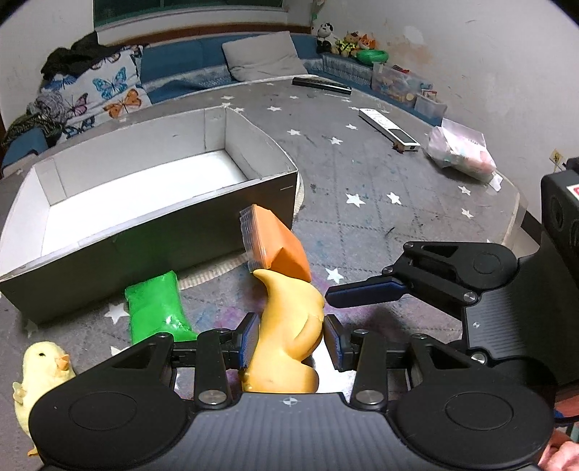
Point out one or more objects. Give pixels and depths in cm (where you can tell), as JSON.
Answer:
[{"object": "yellow chick", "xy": [40, 377]}, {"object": "green packet", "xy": [156, 312], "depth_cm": 17.1}, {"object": "yellow rubber duck", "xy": [290, 326], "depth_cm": 15.6}, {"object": "grey box", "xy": [145, 232], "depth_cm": 16.8}, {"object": "plastic bag", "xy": [460, 154], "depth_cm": 35.6}, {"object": "white remote", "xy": [389, 130], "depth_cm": 44.4}]

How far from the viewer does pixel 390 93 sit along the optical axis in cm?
165.4

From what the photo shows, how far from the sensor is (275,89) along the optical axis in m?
0.578

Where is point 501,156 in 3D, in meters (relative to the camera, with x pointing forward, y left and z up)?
(1.442, -1.561, 0.728)

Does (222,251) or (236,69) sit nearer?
(222,251)

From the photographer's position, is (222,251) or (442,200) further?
(442,200)

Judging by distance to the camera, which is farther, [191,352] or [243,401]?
[191,352]

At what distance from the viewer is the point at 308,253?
252 millimetres

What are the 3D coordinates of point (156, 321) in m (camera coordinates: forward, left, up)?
(0.166, 0.094, -0.047)

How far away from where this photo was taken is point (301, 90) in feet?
1.947

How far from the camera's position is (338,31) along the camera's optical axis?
185.5 centimetres

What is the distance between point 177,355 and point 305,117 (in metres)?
0.488

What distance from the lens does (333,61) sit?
1902 mm

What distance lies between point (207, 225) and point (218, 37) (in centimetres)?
208.6

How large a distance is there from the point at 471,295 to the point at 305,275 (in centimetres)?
12.4

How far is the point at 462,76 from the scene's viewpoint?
136.0 cm

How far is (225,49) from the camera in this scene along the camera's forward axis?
4.931ft

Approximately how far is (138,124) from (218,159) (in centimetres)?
12.0
